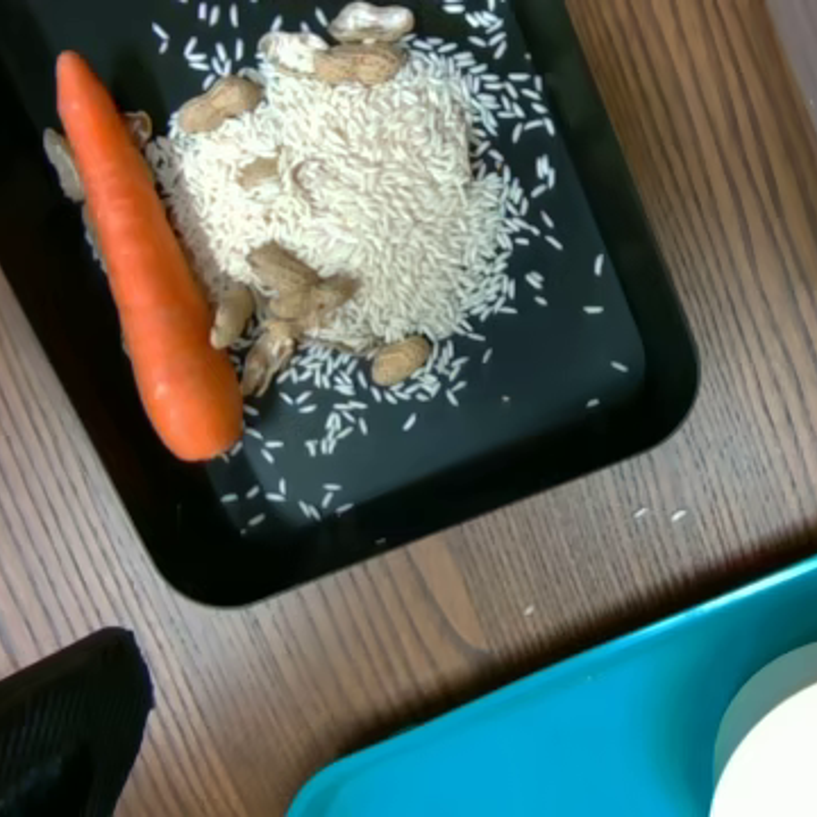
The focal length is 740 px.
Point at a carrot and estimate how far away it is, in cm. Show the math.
Pixel: (187, 382)
Opposite edges: (61, 56), (214, 455)
Size in pixels = sqrt((214 - 61)^2 + (455 - 56)^2) = 427 px
Physical size ≈ 13.4 cm
Depth = focal length * physical size / size in pixels = 740 * 13.4 / 427 = 23.2 cm
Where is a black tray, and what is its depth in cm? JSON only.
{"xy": [489, 452], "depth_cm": 26.8}
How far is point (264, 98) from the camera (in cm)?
24.4
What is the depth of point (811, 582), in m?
0.270
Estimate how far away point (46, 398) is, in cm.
27.5
